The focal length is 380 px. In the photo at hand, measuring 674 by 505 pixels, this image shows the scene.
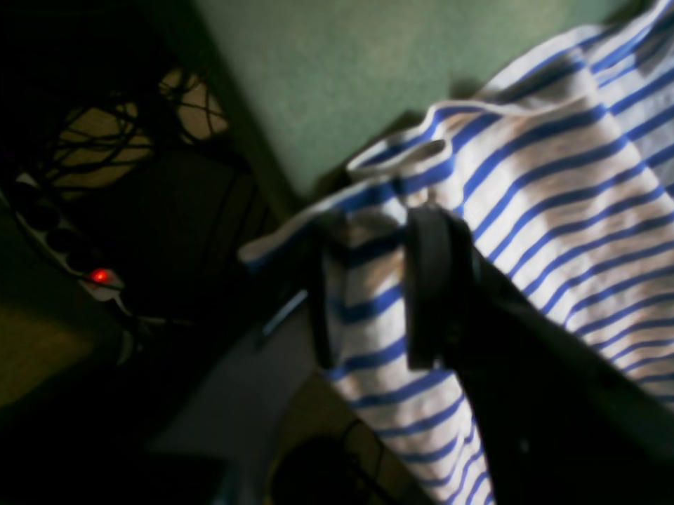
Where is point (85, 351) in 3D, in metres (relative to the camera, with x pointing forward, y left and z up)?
(0.744, 0.452, -0.181)

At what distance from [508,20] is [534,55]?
20 mm

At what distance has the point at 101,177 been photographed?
2.235 feet

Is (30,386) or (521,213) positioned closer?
(521,213)

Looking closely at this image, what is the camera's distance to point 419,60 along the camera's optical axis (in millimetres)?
133

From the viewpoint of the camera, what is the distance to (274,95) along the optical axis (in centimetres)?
11.4

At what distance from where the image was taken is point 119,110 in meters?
0.678

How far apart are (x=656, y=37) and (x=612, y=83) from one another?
0.033 metres

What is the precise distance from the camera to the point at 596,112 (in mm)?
139

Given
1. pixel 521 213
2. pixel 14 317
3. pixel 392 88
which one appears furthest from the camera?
pixel 14 317

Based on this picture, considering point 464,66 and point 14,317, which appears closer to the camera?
point 464,66

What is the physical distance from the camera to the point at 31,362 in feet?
2.331

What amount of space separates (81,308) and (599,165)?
2.694ft

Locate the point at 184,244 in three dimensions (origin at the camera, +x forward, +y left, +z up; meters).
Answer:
(0.749, 0.279, 0.014)

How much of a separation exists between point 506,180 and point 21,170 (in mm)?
728

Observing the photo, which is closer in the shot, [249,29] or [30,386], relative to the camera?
[249,29]

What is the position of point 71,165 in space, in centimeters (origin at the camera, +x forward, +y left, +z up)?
(66.1, 42.1, 14.0)

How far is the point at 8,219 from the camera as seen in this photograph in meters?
0.668

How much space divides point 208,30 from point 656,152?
8.57 inches

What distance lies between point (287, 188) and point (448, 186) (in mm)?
53

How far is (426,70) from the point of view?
0.442 ft

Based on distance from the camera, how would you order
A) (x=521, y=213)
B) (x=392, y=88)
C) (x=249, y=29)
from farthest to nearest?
(x=521, y=213)
(x=392, y=88)
(x=249, y=29)

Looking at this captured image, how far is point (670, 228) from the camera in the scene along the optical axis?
0.532 ft
